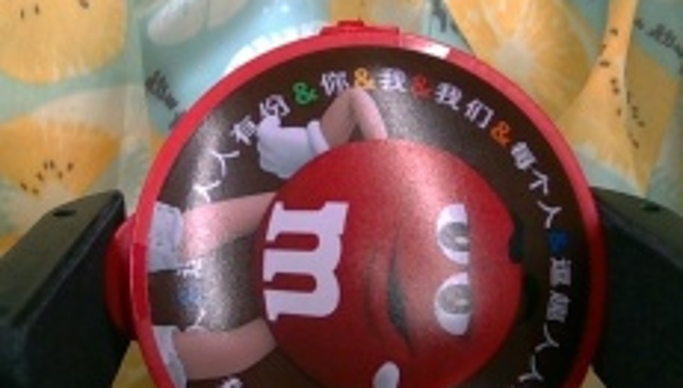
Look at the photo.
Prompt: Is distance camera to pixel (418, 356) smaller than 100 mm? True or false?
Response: True.

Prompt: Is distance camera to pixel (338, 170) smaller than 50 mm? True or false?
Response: False.

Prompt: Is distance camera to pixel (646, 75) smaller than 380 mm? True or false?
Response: True.

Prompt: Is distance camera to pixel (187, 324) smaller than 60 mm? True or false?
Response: False.

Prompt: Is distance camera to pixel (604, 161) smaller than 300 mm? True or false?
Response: True.

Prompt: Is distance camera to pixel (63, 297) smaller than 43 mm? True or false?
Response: False.

